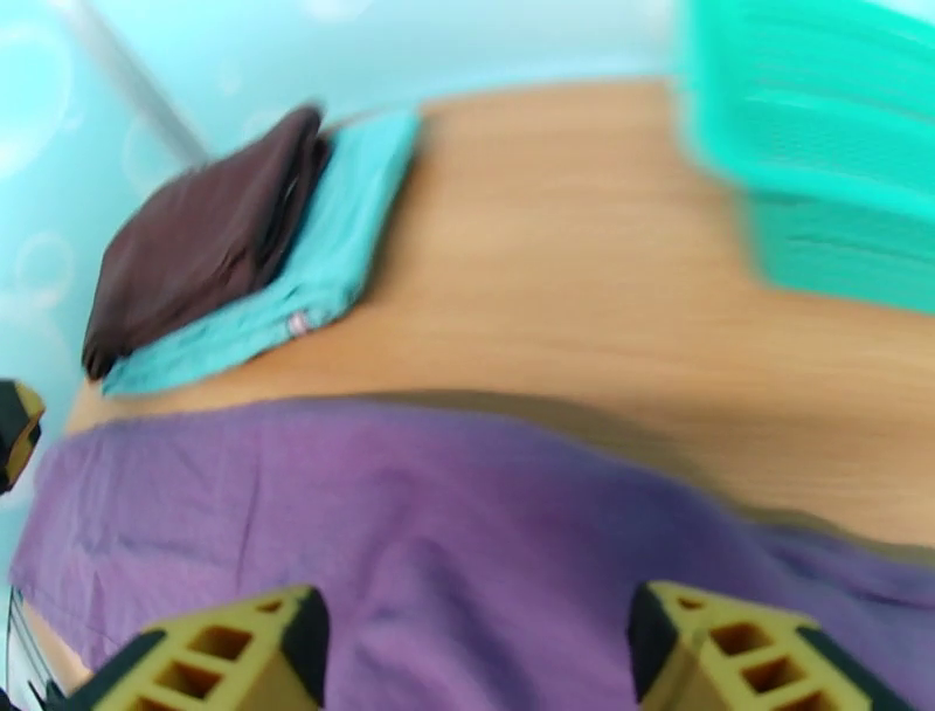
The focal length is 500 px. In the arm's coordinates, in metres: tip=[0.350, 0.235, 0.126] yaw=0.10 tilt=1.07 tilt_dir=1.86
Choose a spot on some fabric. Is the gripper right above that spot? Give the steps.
Fabric: pixel (323, 280)
Where the gripper would land: (572, 624)
Error right in the image ≈ -0.126 m
Error up in the image ≈ 0.189 m
Image right, in the arm's axes = (cos(yaw), sin(yaw)) = (cos(0.10), sin(0.10)) = (0.995, 0.100)
Image up, in the arm's axes = (-sin(yaw), cos(yaw)) = (-0.100, 0.995)
Move = error right * image right + error up * image up = -0.126 * (0.995, 0.100) + 0.189 * (-0.100, 0.995) = (-0.144, 0.175) m
New position = tip + move = (0.350, 0.235) + (-0.144, 0.175) = (0.206, 0.410) m
Length of the move = sqrt((-0.144)^2 + 0.175^2) = 0.227 m
Lined up (within 0.02 m)? 0.227 >= 0.02, so no
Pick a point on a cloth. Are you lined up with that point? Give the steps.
Cloth: pixel (475, 549)
Where the gripper would land: (572, 624)
Error right in the image ≈ -0.042 m
Error up in the image ≈ 0.036 m
Image right, in the arm's axes = (cos(yaw), sin(yaw)) = (cos(0.10), sin(0.10)) = (0.995, 0.100)
Image up, in the arm's axes = (-sin(yaw), cos(yaw)) = (-0.100, 0.995)
Move = error right * image right + error up * image up = -0.042 * (0.995, 0.100) + 0.036 * (-0.100, 0.995) = (-0.045, 0.032) m
New position = tip + move = (0.350, 0.235) + (-0.045, 0.032) = (0.305, 0.267) m
Length of the move = sqrt((-0.045)^2 + 0.032^2) = 0.055 m
Lined up (within 0.02 m)? 0.055 >= 0.02, so no
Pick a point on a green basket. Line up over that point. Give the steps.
Green basket: pixel (807, 97)
Where the gripper would land: (572, 624)
Error right in the image ≈ 0.236 m
Error up in the image ≈ 0.312 m
Image right, in the arm's axes = (cos(yaw), sin(yaw)) = (cos(0.10), sin(0.10)) = (0.995, 0.100)
Image up, in the arm's axes = (-sin(yaw), cos(yaw)) = (-0.100, 0.995)
Move = error right * image right + error up * image up = 0.236 * (0.995, 0.100) + 0.312 * (-0.100, 0.995) = (0.204, 0.334) m
New position = tip + move = (0.350, 0.235) + (0.204, 0.334) = (0.554, 0.569) m
Length of the move = sqrt(0.204^2 + 0.334^2) = 0.391 m
Already lined up (within 0.02 m)? 0.391 >= 0.02, so no
